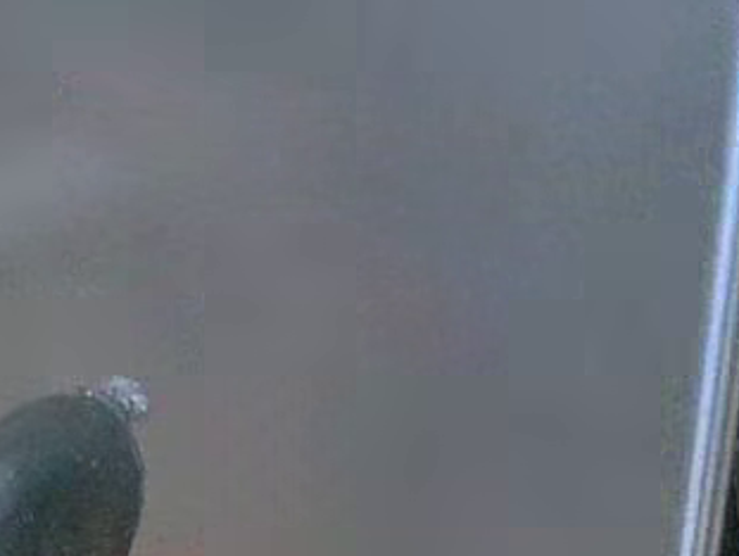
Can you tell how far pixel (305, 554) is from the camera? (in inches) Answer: around 14.1 inches
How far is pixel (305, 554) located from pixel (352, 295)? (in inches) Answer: around 4.2 inches
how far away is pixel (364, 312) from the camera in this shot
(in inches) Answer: around 12.5 inches
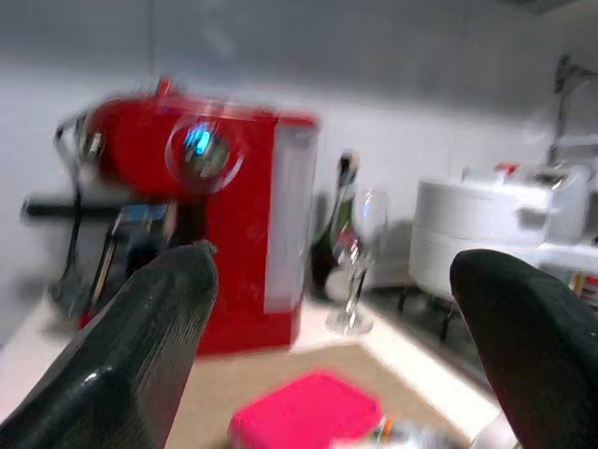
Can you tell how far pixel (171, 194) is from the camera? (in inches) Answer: around 15.4 inches
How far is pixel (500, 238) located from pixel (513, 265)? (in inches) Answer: around 19.7 inches
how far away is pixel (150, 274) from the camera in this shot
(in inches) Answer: around 2.9 inches
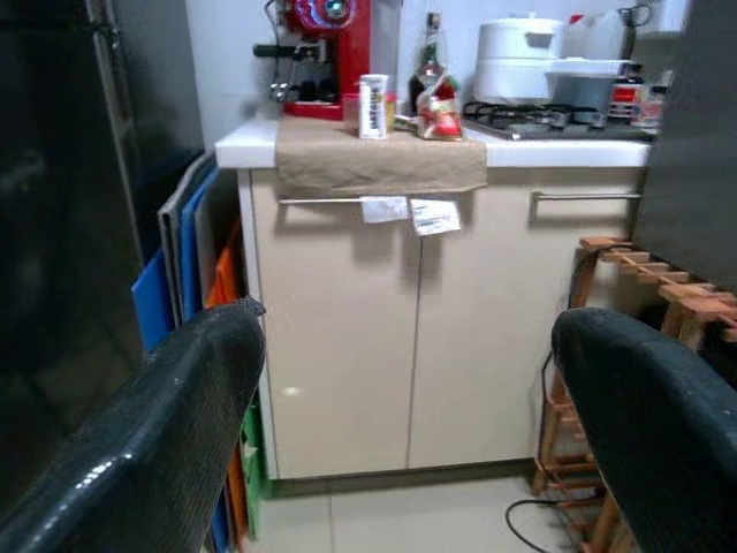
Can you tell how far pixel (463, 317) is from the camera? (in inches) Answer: around 35.3 inches
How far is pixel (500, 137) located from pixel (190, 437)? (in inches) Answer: around 34.1 inches
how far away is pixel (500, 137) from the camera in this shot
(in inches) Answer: around 33.3 inches
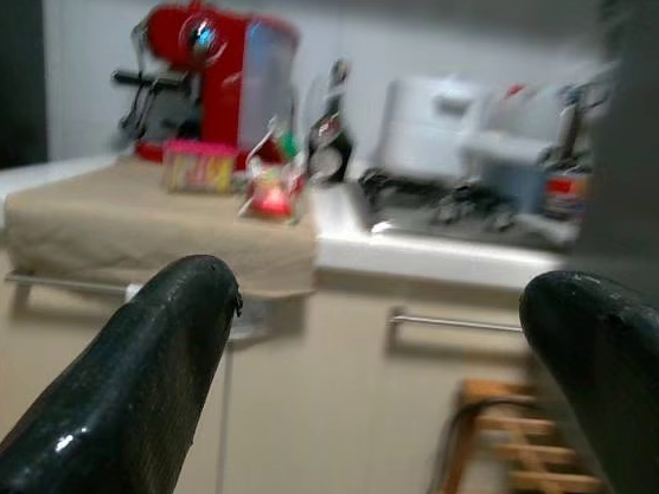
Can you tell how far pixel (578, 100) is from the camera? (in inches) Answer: around 37.5 inches
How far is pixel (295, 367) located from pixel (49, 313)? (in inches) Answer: around 11.4 inches
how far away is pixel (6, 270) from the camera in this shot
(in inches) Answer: around 21.3 inches
